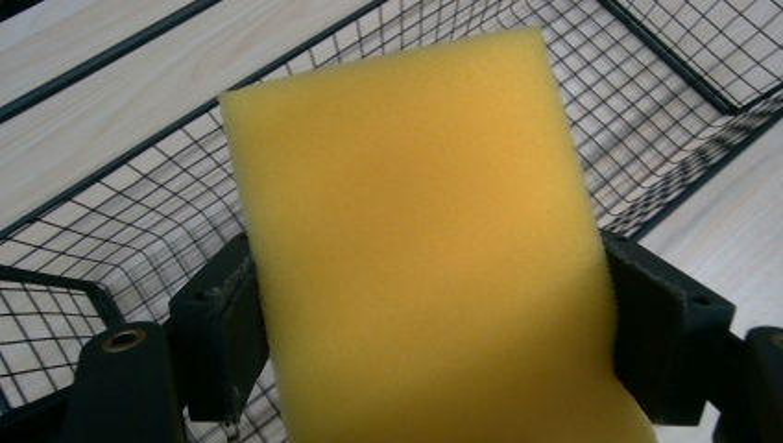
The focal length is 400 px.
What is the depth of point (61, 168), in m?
0.240
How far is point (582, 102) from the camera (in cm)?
25.0
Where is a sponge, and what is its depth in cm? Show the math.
Location: (416, 242)
Endpoints: (263, 301), (598, 232)
Size in pixels = √((598 - 263)² + (301 - 232)²) = 342 px
Actual size ≈ 6.7 cm
Depth = focal length × actual size / size in pixels = 400 × 6.7 / 342 = 7.8 cm
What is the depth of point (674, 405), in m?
0.067
